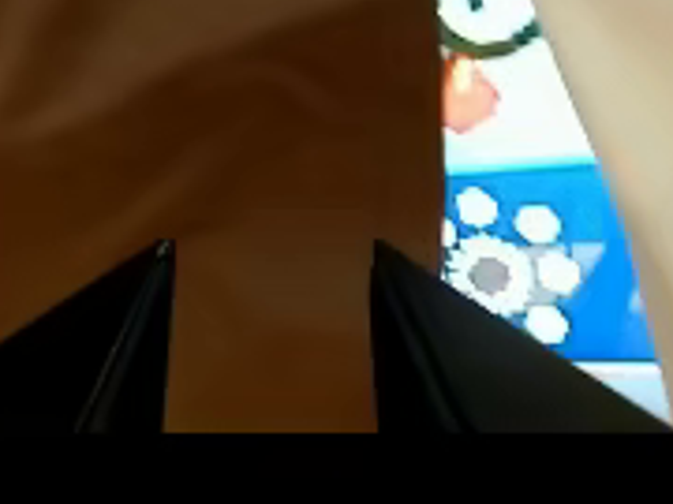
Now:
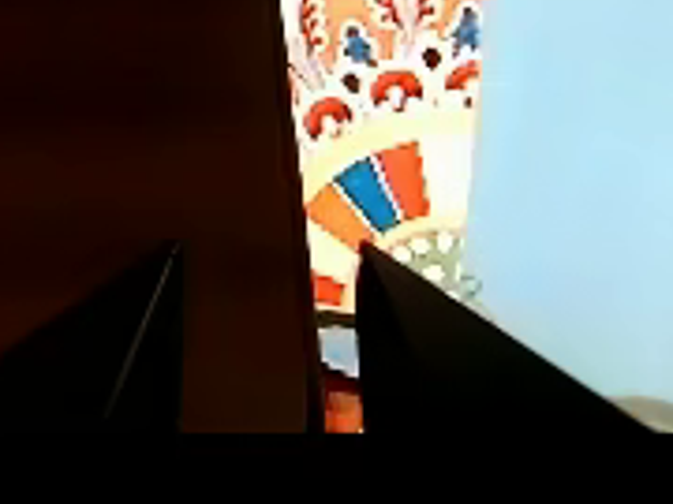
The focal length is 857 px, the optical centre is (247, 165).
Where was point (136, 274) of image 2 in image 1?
on the gripper
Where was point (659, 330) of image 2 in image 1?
out of view
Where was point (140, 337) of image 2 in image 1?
on the gripper
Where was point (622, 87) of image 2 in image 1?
out of view
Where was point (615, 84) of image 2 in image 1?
out of view
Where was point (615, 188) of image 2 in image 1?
out of view
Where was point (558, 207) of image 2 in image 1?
out of view
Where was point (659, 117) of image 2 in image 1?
out of view
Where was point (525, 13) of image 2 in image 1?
out of view
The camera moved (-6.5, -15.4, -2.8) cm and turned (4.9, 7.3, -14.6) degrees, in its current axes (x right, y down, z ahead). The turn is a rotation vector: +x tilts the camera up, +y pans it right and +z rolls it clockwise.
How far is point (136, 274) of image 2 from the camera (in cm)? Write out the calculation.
In image 1: it moves with the camera, so can't triangulate
Estimated depth ~ 14.7 cm
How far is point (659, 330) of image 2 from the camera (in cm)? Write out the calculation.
In image 1: out of view, so can't triangulate
Estimated depth ~ 34.5 cm
